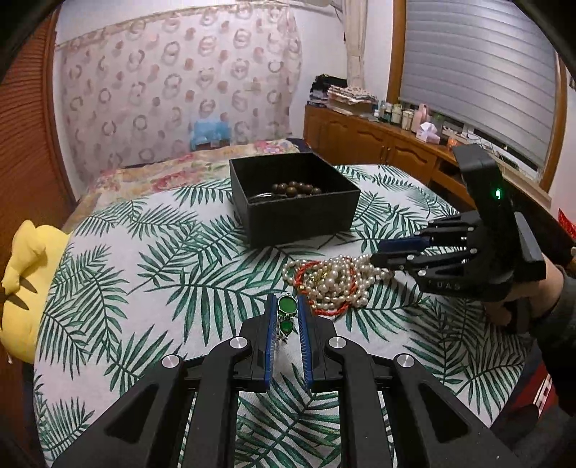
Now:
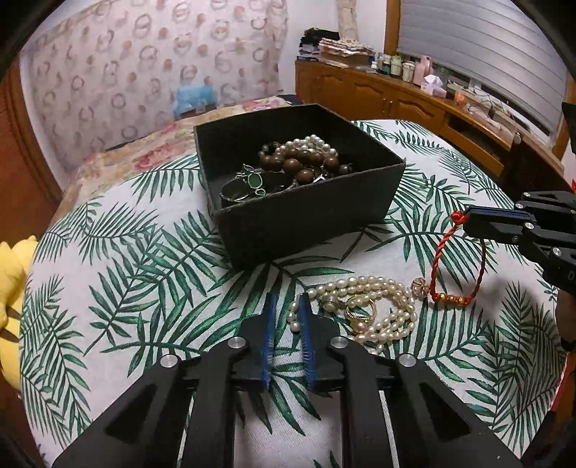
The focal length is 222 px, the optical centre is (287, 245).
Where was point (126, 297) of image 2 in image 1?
[172, 259]
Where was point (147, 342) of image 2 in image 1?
[186, 284]
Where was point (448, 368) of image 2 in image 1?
[391, 319]
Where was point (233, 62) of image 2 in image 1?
[249, 101]
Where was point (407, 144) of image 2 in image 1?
[382, 183]
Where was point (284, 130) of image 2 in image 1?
[289, 170]
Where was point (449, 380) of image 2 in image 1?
[393, 326]
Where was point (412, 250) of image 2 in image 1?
[367, 247]
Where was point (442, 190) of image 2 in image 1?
[402, 214]
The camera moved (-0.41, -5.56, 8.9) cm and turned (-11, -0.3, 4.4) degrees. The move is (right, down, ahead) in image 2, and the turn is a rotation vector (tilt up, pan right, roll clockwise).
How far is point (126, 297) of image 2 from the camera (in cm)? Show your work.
In image 1: (172, 259)
Lens distortion: too large to triangulate
Depth by eye: about 12.9 cm
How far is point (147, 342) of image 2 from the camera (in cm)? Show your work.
In image 1: (186, 284)
Lens distortion: too large to triangulate
Depth by eye: about 11.2 cm
